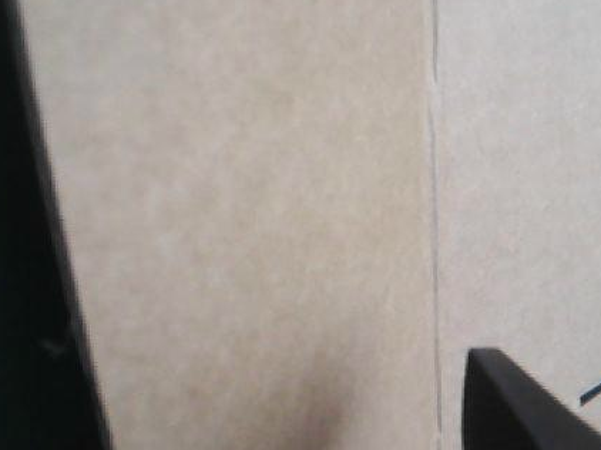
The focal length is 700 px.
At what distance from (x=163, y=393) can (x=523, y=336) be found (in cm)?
14.4

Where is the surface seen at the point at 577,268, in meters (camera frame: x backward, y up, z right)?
(-0.215, -0.013, 0.085)

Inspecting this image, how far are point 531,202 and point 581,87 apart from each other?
35 millimetres

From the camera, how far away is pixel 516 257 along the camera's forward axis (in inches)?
7.65

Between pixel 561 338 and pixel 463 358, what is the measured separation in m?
0.047

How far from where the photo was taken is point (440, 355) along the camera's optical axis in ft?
0.605

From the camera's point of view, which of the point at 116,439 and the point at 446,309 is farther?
the point at 446,309

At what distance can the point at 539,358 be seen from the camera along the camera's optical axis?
0.214 m

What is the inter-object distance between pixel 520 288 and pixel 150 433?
0.136m

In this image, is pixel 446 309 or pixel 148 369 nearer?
pixel 148 369

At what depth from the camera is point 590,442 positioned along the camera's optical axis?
0.279 feet

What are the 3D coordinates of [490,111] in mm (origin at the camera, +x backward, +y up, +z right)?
(-173, 28, 47)

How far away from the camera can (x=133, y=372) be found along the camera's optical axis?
0.084m

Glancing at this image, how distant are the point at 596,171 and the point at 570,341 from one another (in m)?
0.055

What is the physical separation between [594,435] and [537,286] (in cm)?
12.1

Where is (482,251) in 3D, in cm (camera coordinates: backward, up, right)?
(-18.5, -0.7, 4.8)

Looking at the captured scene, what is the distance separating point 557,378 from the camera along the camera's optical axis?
0.223 meters

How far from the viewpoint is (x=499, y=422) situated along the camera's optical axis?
0.320 feet

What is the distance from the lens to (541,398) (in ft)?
0.318

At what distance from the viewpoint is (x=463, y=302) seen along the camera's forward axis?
0.607ft
